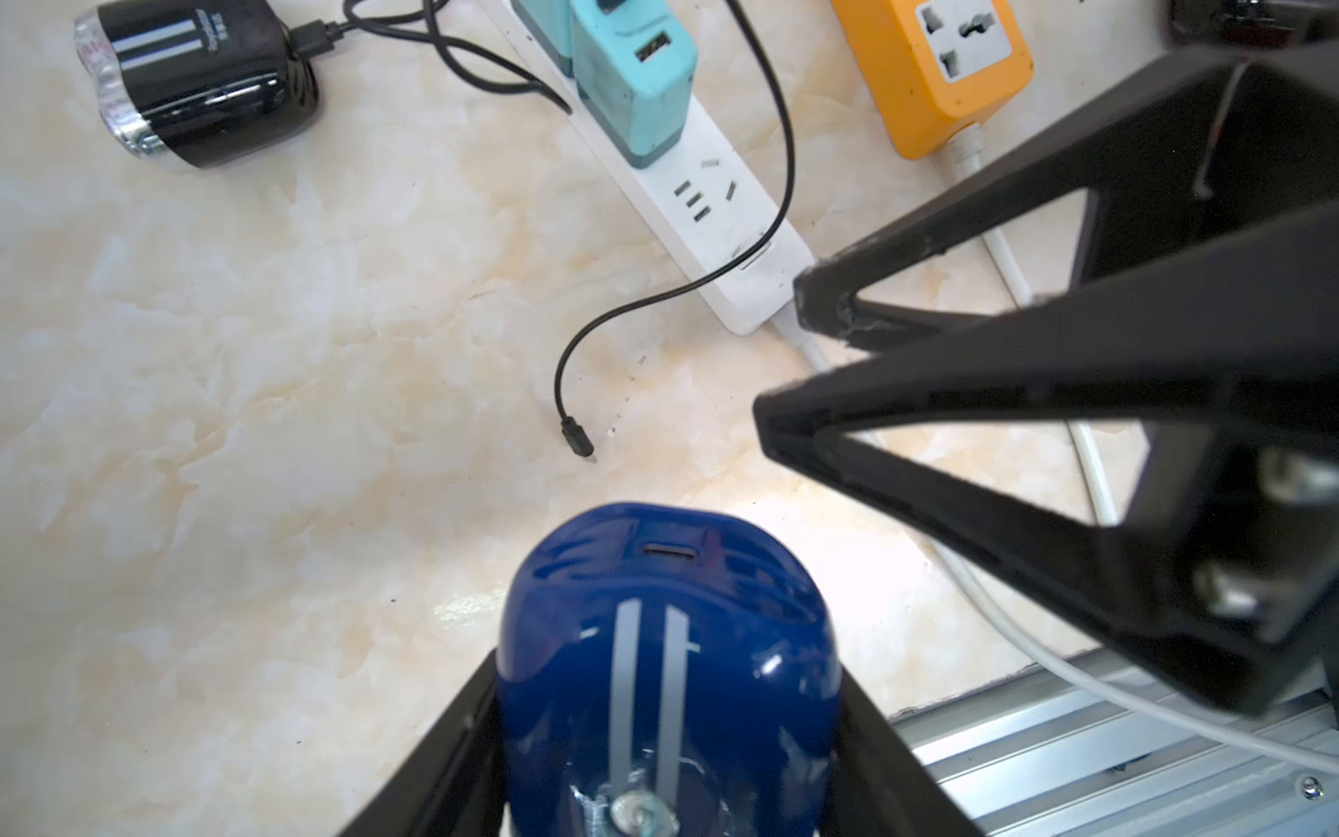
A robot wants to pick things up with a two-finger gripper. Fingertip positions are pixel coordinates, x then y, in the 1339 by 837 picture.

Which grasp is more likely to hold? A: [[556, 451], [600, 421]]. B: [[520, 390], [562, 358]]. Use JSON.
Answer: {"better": "A", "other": "misses"}

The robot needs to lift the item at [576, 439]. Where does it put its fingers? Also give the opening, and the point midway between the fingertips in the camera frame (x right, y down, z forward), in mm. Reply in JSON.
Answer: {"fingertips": [[538, 451], [607, 406]], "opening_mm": 35, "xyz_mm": [-39, 8, 206]}

